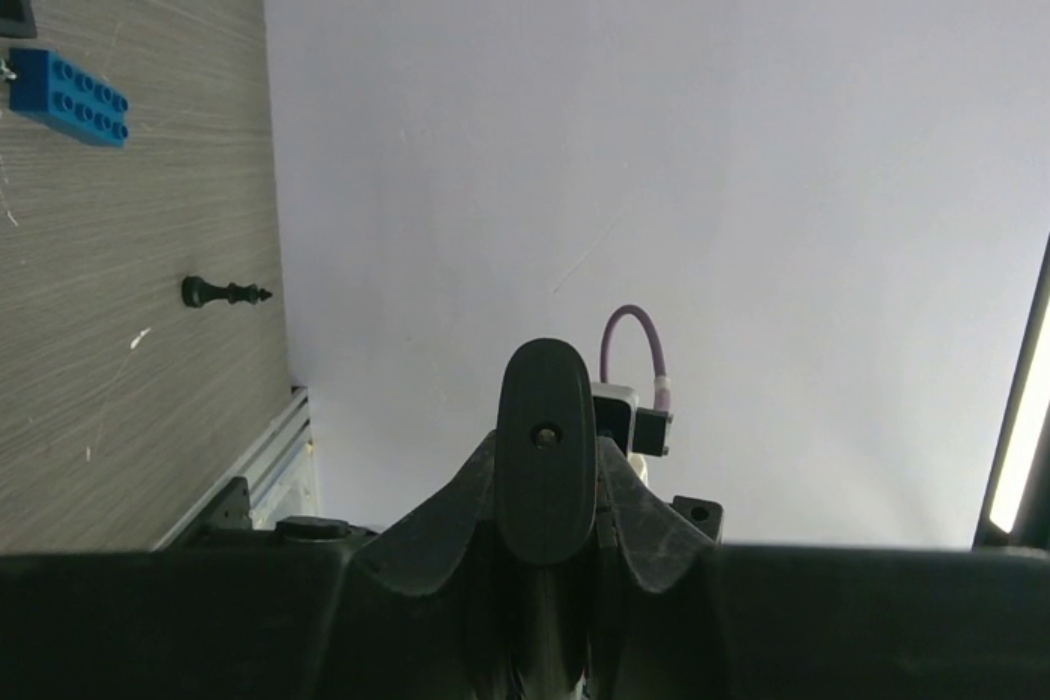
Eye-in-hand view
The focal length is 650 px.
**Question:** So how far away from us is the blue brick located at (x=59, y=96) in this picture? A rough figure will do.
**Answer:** 33 centimeters

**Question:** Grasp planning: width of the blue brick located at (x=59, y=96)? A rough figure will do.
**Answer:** 4 centimeters

